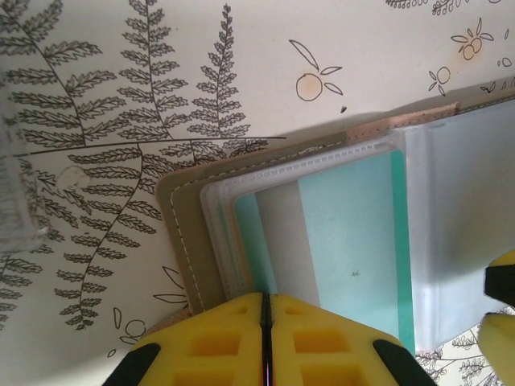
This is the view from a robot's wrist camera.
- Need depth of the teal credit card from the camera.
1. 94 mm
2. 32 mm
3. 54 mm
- 1.
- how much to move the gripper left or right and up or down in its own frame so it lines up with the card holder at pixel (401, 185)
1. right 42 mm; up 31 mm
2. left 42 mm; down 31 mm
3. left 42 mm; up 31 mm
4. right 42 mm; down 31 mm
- 1.
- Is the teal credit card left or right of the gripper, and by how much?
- right 17 mm
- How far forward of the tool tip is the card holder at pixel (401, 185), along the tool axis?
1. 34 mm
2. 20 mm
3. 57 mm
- 2.
